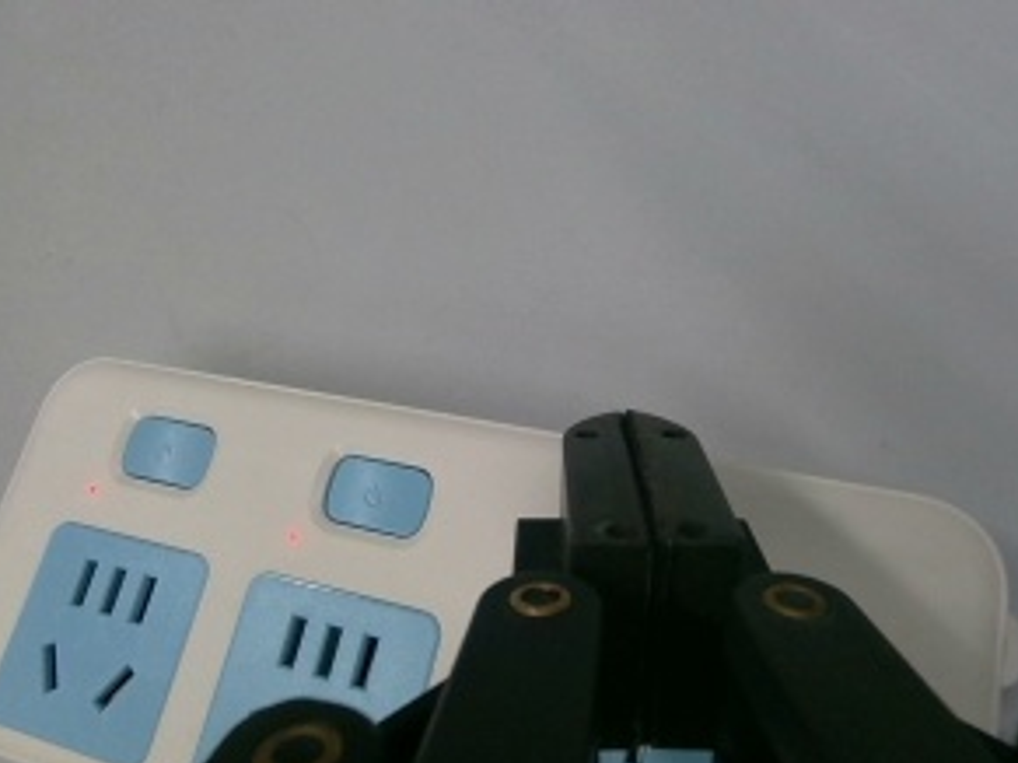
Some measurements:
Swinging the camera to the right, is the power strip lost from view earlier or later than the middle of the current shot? earlier
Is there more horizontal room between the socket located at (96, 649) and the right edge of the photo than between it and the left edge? yes
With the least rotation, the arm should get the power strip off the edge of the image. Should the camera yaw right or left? right
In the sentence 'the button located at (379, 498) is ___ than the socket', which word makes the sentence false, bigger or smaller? bigger
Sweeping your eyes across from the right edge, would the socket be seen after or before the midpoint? after
